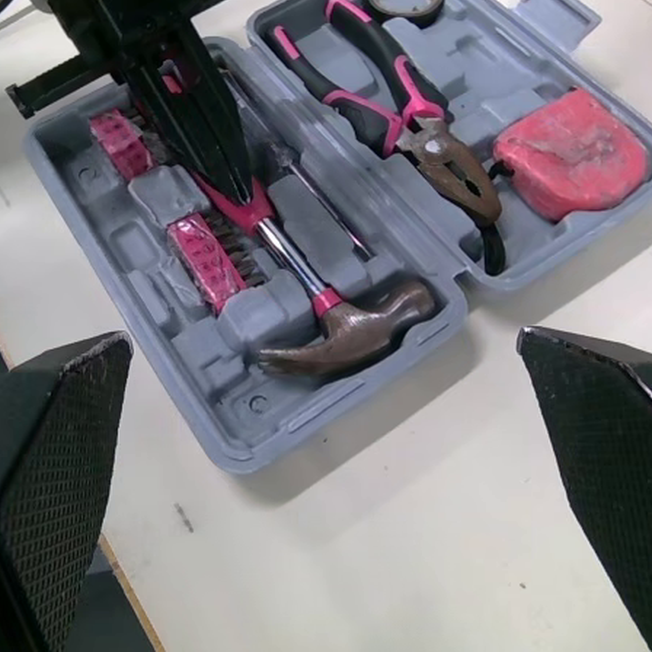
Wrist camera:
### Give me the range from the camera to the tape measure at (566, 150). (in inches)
Looks like 9.6 in.

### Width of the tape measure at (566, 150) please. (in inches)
The tape measure at (566, 150): about 2.2 in.

